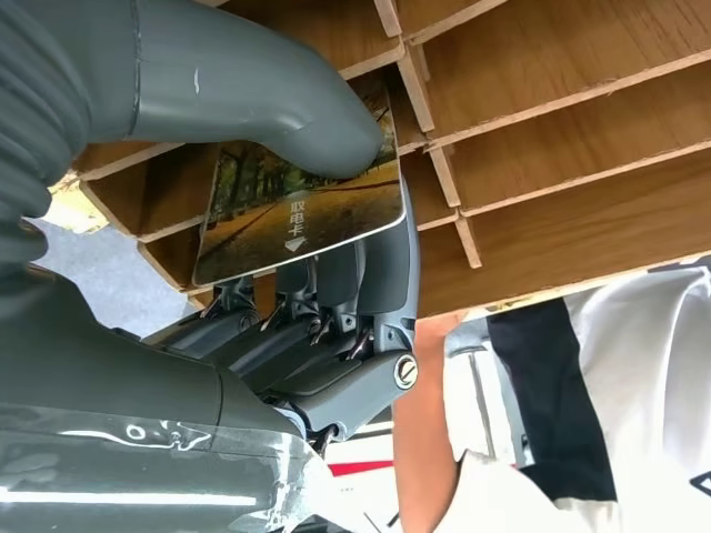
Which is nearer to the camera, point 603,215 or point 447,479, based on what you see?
point 603,215

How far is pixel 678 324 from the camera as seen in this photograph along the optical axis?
1.982 feet

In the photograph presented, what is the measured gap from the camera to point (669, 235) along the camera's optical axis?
0.504 feet

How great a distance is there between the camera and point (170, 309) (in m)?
2.305

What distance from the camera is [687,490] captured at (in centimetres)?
50.0

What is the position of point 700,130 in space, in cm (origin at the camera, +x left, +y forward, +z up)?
(-9.8, 13.2, 3.9)

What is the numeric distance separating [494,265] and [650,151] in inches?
2.49

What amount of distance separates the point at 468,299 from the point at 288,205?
0.086 m

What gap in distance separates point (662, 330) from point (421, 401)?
32.8cm

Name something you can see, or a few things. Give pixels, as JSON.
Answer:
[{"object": "card", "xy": [302, 212]}]

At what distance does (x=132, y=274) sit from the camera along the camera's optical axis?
199.1cm

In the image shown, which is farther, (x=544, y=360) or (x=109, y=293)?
(x=109, y=293)

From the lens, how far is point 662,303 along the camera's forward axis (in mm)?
615

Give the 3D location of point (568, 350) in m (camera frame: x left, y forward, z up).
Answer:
(-0.283, 0.623, -0.112)

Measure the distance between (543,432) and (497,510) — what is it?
14.0 centimetres

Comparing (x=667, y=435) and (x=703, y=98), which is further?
(x=667, y=435)

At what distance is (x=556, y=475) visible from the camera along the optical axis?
0.548 meters

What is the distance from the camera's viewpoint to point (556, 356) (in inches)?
24.91
